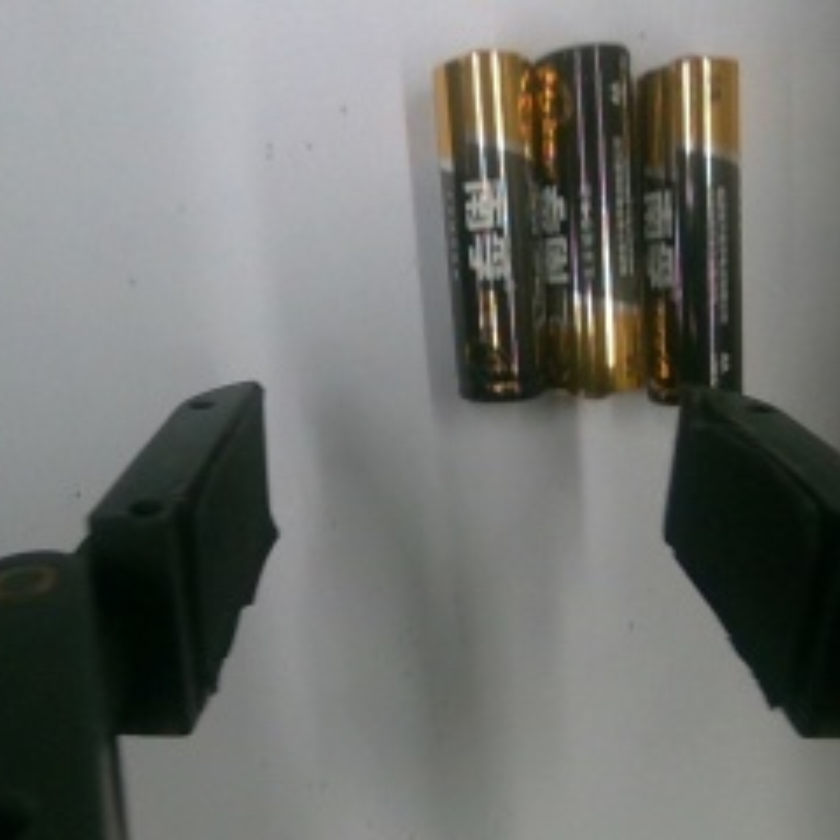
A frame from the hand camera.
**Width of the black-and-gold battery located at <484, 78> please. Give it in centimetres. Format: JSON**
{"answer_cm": 1.3}

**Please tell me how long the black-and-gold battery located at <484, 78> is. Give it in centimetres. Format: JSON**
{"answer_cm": 4.9}

